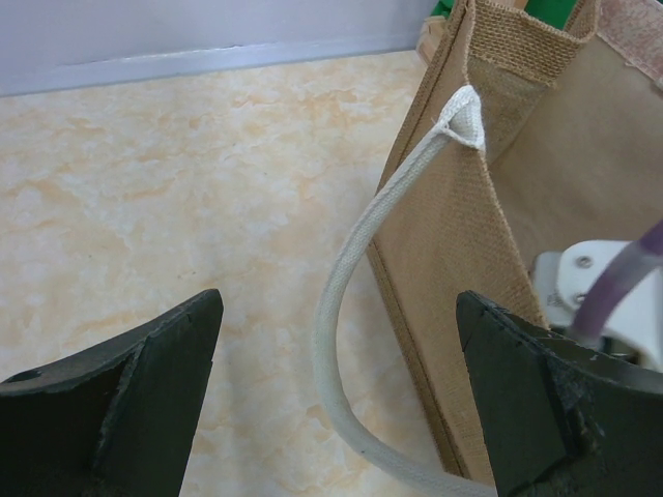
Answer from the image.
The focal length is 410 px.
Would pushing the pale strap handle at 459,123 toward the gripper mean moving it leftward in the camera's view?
Yes
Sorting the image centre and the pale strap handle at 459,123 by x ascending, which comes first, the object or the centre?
The centre
